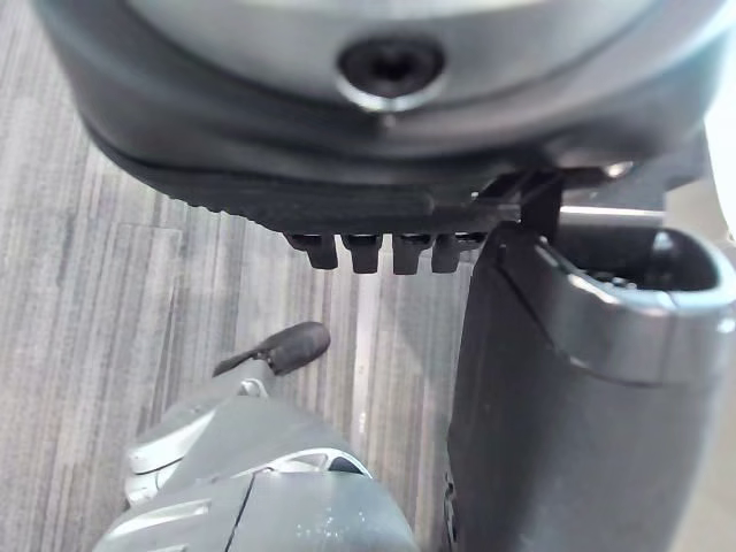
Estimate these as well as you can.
How far is it from the spot at (192, 372) over to the spot at (202, 322)?
a) 8 centimetres b) 5 centimetres
Answer: a) 8 centimetres
How far into the scene is the spot at (228, 278), counting from the camera?
a) 37 centimetres b) 58 centimetres
Answer: b) 58 centimetres
How much distance separates the camera from the spot at (201, 190)?
a) 4 centimetres b) 6 centimetres
Answer: b) 6 centimetres
How far away from the viewer does the spot at (62, 229) sit?
a) 27 centimetres b) 52 centimetres
Answer: b) 52 centimetres
40 centimetres: is the spot at (202, 322) farther than that from the camera?
a) Yes b) No
Answer: a) Yes
What's the distance to the spot at (100, 481) from the camera position?
a) 34 centimetres b) 22 centimetres c) 53 centimetres d) 82 centimetres
Answer: c) 53 centimetres
Of the spot at (192, 372) and the spot at (507, 307), is the latter farther from the camera?
a) No b) Yes
Answer: a) No
